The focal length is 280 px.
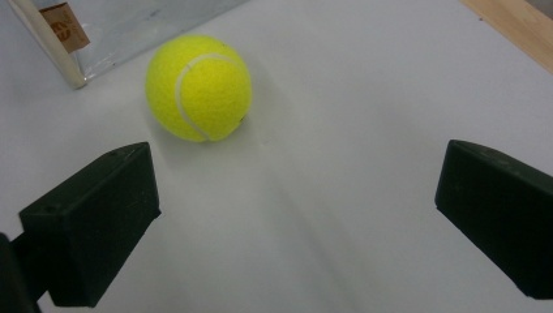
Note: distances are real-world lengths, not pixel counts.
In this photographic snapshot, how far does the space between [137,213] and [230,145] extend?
13.3 centimetres

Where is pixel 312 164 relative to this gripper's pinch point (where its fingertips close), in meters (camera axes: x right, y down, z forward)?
(0.017, 0.000, 0.091)

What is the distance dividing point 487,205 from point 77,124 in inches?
9.69

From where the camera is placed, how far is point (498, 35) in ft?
0.86

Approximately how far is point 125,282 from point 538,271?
0.19 meters

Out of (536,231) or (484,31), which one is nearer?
(536,231)

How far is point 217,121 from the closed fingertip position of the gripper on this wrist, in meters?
0.07

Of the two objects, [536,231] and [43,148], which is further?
[43,148]

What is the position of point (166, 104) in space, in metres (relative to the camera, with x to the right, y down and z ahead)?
(-0.062, -0.029, 0.160)

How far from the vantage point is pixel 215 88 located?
0.517 feet

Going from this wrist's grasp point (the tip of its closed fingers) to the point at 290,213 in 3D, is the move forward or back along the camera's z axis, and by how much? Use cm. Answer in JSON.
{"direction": "forward", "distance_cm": 7.6}

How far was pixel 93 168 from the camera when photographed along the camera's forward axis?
2.79 inches

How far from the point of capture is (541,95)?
0.777ft

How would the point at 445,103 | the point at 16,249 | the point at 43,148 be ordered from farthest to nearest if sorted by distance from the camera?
the point at 445,103 → the point at 43,148 → the point at 16,249

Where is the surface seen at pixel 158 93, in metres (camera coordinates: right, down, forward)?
(-0.066, -0.036, 0.160)

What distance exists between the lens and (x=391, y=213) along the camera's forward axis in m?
0.19

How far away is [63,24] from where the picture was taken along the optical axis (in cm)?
18.8

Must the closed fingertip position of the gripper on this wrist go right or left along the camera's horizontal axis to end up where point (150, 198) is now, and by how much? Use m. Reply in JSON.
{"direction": "left", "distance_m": 0.045}

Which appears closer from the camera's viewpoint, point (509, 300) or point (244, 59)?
point (509, 300)

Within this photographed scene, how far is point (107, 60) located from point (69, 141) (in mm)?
76

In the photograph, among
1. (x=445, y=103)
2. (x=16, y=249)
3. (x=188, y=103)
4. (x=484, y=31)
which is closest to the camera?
(x=16, y=249)

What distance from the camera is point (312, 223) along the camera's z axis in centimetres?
18.7

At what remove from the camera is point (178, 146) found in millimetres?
205

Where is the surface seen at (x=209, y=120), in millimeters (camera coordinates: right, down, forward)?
(-39, -21, 165)

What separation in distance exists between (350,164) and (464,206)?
0.13 m

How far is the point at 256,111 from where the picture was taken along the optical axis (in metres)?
0.22

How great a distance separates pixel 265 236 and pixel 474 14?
0.952 ft
